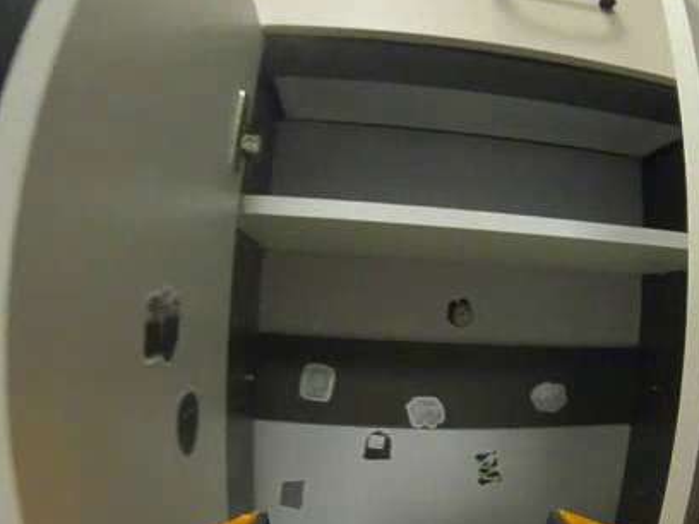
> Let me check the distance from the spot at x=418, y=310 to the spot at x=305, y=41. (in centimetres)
36.6 centimetres.
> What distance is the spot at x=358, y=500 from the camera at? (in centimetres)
62.5 centimetres.
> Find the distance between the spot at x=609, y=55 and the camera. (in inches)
15.5 inches.
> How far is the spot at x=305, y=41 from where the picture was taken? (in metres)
0.415 metres.
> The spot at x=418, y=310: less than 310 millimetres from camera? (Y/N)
N.
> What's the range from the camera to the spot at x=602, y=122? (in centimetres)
52.8 centimetres.
